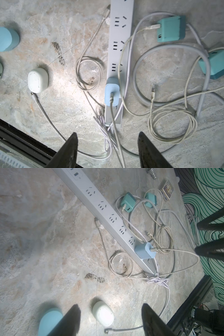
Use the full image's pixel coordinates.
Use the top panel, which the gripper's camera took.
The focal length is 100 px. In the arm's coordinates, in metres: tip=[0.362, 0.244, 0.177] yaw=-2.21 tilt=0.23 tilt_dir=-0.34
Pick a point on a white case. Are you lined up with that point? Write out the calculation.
White case: at (37, 80)
Spot straight below the gripper: (109, 93)
Error right in the image ≈ -0.178 m
Error up in the image ≈ 0.008 m
Image right, in the arm's axes = (cos(yaw), sin(yaw)) = (cos(-2.21), sin(-2.21)) = (-0.597, -0.803)
Image up, in the arm's axes = (-sin(yaw), cos(yaw)) = (0.803, -0.597)
Move = error right × image right + error up × image up = -0.178 × (-0.597, -0.803) + 0.008 × (0.803, -0.597) = (0.113, 0.138) m
Target = tip + move = (0.362, 0.244) + (0.113, 0.138) = (0.475, 0.382) m
Distance to move = √(0.113² + 0.138²) = 0.178 m
Lined up (within 0.02 m)? 0.178 ≥ 0.02, so no
